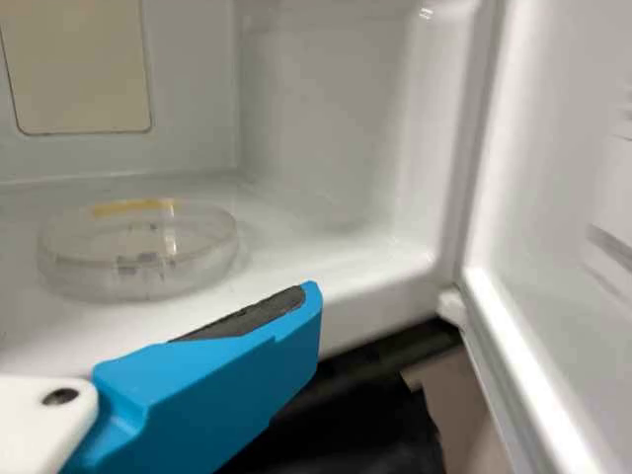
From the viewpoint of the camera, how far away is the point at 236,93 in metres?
0.386

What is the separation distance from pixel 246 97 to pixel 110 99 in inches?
4.22

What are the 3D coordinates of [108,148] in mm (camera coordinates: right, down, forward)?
(-170, -72, 367)

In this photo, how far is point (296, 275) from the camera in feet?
0.724

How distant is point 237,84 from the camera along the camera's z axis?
384mm

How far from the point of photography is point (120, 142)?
370 mm

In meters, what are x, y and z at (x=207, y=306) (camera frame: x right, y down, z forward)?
(-0.046, 0.030, 0.190)

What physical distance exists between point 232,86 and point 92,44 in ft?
0.356

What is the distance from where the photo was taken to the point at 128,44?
34.7 centimetres

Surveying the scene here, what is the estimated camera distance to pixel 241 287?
0.680 ft

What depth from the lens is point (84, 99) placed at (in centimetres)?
34.9

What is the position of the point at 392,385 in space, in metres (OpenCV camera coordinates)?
(0.042, 0.082, 0.245)

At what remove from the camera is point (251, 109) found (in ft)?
1.235

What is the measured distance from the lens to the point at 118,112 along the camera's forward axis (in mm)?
360
